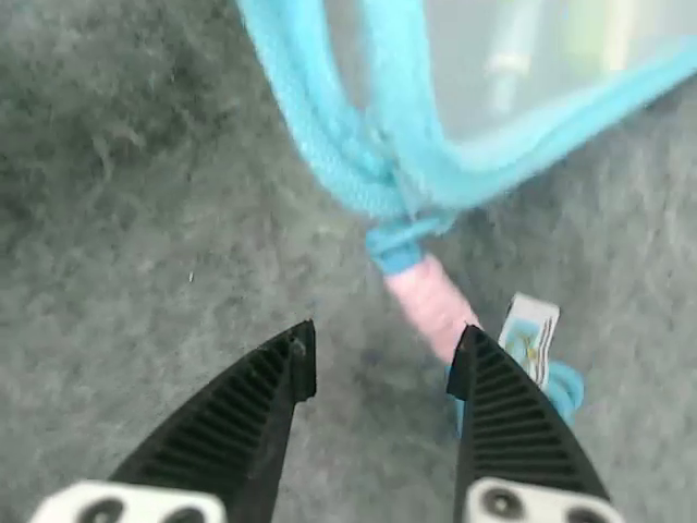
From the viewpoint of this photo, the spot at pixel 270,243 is 6.8 inches away.
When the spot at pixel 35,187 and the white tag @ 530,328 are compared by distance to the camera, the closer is the spot at pixel 35,187.
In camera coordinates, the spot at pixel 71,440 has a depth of 6.4 inches.
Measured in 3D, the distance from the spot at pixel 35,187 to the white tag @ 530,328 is 7.2 inches.
